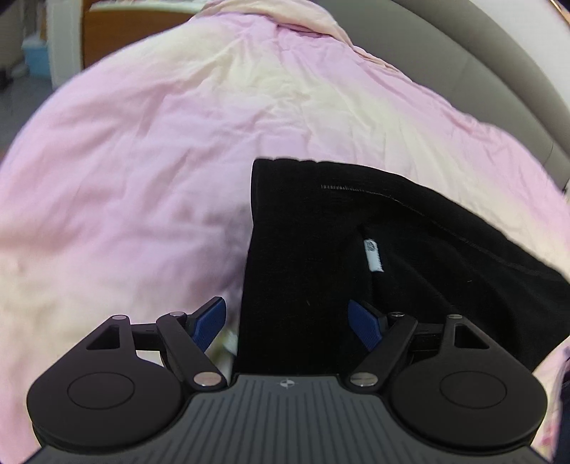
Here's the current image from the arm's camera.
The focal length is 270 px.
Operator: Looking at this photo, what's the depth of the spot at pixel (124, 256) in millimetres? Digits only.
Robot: 191
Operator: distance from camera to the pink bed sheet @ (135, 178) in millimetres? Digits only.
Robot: 224
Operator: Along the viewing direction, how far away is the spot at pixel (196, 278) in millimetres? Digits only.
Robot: 207
